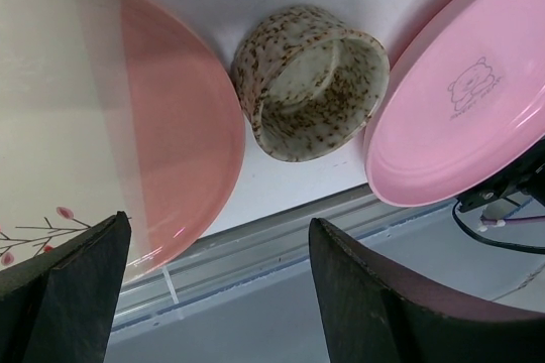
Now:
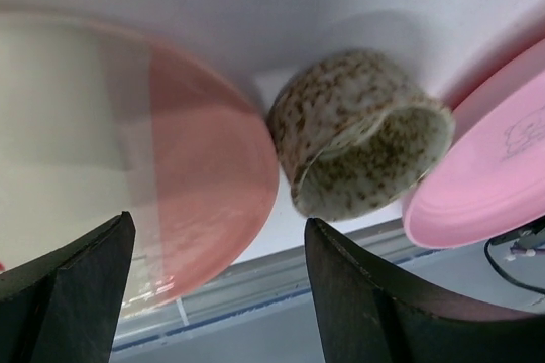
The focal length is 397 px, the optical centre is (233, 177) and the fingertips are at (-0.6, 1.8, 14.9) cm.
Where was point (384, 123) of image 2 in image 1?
[334, 75]
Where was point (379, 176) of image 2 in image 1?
[334, 121]
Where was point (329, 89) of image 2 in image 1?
[277, 33]
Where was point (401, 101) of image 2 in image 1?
[334, 33]
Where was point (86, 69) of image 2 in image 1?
[67, 16]
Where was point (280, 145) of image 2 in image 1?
[241, 90]
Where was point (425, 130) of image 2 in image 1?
[366, 71]
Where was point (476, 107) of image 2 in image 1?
[411, 56]
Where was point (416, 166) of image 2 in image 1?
[363, 106]
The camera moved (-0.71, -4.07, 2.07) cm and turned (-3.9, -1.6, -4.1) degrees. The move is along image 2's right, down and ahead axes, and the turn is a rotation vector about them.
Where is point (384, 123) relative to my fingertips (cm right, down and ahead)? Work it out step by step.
Match in image 1: (334, 75)
Lens distortion: small
With the camera's turn undone = (334, 75) rotated by (3.9, 1.6, 4.1) degrees = (356, 53)
Disparity in y = 53 - 123 = -70 px
Pixels from centre = 53 - 177 = -124 px
Depth = (focal length * move down - pixels from centre * move ahead) / disparity = (397 * (-4.07) - (-124) * 2.07) / (-70) = (-1615.79 - (-256.68)) / (-70) = -1359.11 / (-70) = 19.4 cm
Right of the camera = (x - centre x) * depth / focal length = (384 - 233) * 19.4 / 397 = 7.4 cm
Down from the camera = (y - centre y) * depth / focal length = (123 - 177) * 19.4 / 397 = -2.6 cm
From the fingertips = (right, down, depth) - fingertips = (7.4, -2.6, 19.4) - (-0.6, 1.8, 14.9) = (8.0, -4.4, 4.5) cm
Between the fingers? no
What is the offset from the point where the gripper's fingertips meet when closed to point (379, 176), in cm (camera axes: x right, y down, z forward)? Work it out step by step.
Match in image 1: (334, 121)
Lens distortion: small
With the camera's turn undone = (334, 121) rotated by (3.9, 1.6, 4.1) degrees = (352, 101)
Disparity in y = 101 - 176 = -75 px
Pixels from centre = 101 - 177 = -76 px
Depth = (focal length * move down - pixels from centre * move ahead) / disparity = (397 * (-4.07) - (-76) * 2.07) / (-75) = (-1615.79 - (-157.32)) / (-75) = -1458.47 / (-75) = 19.4 cm
Right of the camera = (x - centre x) * depth / focal length = (379 - 233) * 19.4 / 397 = 7.1 cm
Down from the camera = (y - centre y) * depth / focal length = (176 - 177) * 19.4 / 397 = 0.0 cm
From the fingertips = (right, down, depth) - fingertips = (7.1, 0.0, 19.4) - (-0.6, 1.8, 14.9) = (7.7, -1.8, 4.5) cm
Between the fingers? no
